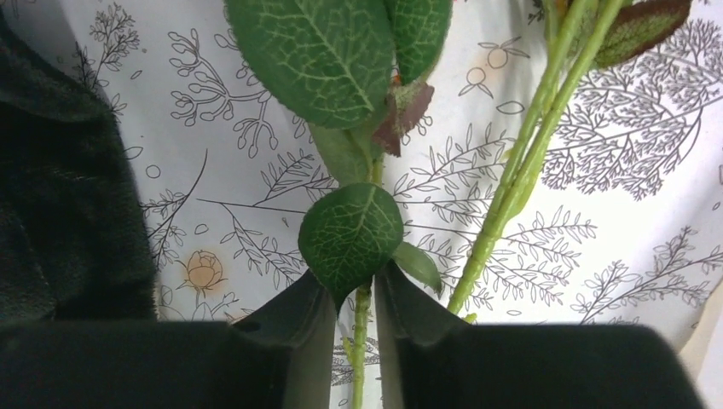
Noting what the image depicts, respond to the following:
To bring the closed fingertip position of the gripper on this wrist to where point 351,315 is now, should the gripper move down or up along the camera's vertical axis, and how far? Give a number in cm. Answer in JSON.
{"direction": "down", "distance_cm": 2.9}

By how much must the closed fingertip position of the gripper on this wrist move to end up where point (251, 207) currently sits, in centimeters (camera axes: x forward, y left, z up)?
(0.2, 4.4, 1.9)

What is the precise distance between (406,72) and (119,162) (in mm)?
121

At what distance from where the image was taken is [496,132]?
132 millimetres

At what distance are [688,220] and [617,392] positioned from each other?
0.144m

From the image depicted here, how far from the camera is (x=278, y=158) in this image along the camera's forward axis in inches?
5.65

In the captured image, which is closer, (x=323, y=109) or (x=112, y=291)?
(x=323, y=109)

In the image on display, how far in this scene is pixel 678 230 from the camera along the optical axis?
0.135m

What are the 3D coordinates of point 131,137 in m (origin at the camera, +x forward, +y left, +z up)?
(0.146, 0.093, 0.028)

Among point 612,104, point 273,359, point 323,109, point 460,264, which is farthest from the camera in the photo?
point 460,264

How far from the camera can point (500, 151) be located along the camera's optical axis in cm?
13.4

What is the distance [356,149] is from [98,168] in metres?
0.105

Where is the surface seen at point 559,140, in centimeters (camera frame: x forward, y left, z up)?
(13.0, -7.0, 2.4)

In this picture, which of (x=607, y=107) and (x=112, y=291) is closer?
(x=607, y=107)

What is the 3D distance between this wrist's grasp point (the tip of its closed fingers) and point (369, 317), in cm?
3.2

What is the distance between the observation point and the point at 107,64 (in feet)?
0.456

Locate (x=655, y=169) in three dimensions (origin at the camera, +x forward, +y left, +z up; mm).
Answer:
(130, -105, 14)

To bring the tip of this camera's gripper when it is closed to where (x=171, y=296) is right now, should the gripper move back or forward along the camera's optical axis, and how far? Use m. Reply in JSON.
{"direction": "forward", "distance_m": 0.019}

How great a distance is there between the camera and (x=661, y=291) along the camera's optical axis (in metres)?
0.143

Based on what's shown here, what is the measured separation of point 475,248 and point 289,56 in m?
0.094

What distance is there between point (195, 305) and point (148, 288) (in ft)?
0.072

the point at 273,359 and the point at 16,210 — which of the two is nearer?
the point at 273,359

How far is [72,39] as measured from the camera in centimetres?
13.7

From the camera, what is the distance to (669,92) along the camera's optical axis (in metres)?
0.122

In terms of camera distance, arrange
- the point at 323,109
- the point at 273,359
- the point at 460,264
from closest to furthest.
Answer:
the point at 273,359 → the point at 323,109 → the point at 460,264

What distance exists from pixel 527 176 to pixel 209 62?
121mm

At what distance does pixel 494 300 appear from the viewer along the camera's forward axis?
0.152m
